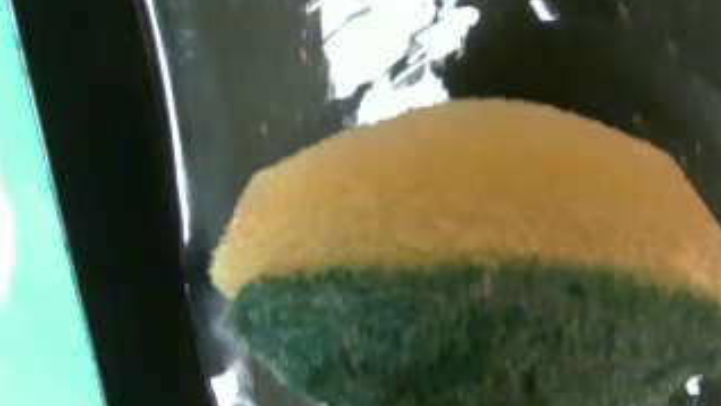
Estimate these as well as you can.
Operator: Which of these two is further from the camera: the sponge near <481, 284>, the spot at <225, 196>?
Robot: The spot at <225, 196>, I'd say.
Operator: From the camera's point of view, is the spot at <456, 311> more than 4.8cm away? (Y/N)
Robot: Y
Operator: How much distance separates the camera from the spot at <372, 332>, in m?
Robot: Maybe 0.075m.
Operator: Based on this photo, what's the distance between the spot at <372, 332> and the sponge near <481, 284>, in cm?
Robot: Approximately 1.2cm.
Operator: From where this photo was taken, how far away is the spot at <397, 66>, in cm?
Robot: About 16.0cm from the camera.
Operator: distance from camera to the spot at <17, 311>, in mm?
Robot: Its depth is about 204mm.
